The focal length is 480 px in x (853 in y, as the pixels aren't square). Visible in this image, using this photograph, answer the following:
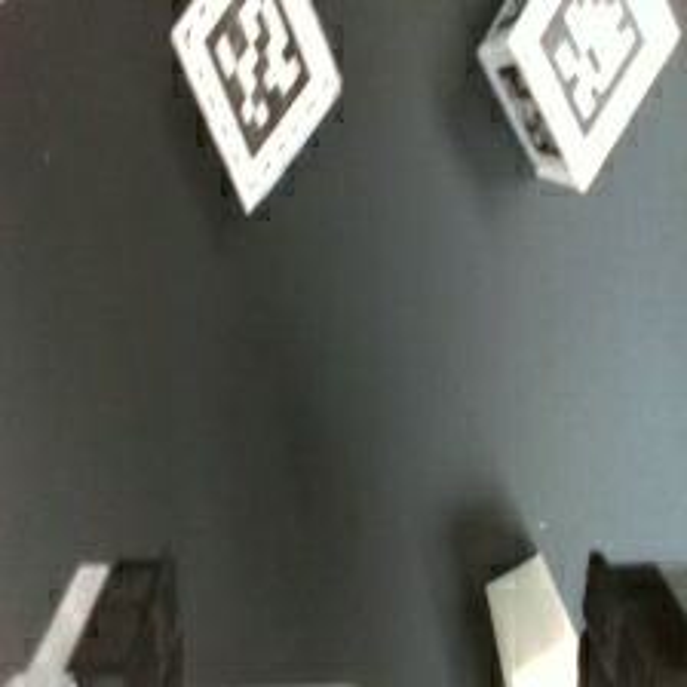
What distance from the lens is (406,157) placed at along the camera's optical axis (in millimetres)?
156

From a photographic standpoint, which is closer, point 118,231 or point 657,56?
point 657,56

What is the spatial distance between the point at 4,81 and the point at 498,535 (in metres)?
0.18

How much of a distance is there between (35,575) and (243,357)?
9.0 centimetres

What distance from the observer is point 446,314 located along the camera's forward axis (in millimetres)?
163

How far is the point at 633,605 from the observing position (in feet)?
0.24

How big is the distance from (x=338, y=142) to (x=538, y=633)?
0.353 feet

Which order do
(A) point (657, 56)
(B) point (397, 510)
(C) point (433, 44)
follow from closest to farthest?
(A) point (657, 56)
(C) point (433, 44)
(B) point (397, 510)

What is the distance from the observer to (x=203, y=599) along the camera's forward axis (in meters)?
0.18

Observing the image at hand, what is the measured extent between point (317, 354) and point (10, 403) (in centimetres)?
10.5

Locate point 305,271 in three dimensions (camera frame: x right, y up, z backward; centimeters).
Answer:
(-1.4, 1.2, -16.0)

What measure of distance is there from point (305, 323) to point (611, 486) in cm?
11.3

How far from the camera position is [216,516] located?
0.566ft

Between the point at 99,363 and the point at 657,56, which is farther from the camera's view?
the point at 99,363

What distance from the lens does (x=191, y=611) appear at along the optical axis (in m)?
0.18

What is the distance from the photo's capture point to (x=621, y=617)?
0.07 m

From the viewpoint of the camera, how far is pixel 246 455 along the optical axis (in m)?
0.17

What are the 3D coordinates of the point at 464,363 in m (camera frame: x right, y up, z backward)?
(0.040, -0.005, -0.166)

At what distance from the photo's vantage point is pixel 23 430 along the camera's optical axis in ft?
0.55

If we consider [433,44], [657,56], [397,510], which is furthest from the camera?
[397,510]

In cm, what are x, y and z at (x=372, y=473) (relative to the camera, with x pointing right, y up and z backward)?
(0.9, -2.7, -17.1)

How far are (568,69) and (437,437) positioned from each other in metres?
0.08
